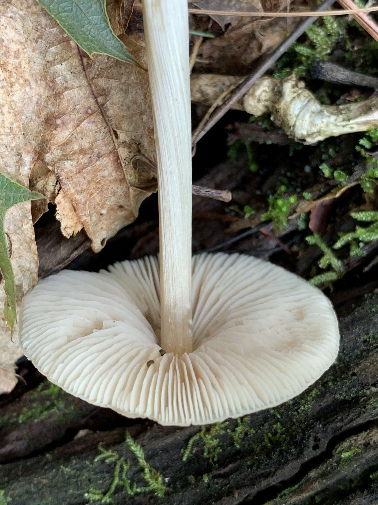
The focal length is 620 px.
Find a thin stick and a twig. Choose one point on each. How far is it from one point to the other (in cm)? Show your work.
Thin stick: pixel (211, 112), depth ≈ 16.5 cm
Twig: pixel (235, 239), depth ≈ 18.9 cm
Gap across the image ≈ 3.4 cm
Depth gap = 18.9 - 16.5 = 2.4 cm
Distance = √(gap across the image² + depth gap²) = √(3.4² + 2.4²) = 4.2 cm
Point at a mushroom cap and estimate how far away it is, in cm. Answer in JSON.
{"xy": [224, 358], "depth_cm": 14.6}
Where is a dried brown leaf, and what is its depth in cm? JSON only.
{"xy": [320, 200], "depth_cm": 17.4}
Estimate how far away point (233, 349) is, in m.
0.15
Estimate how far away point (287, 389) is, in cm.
13.9
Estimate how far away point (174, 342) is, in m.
0.16
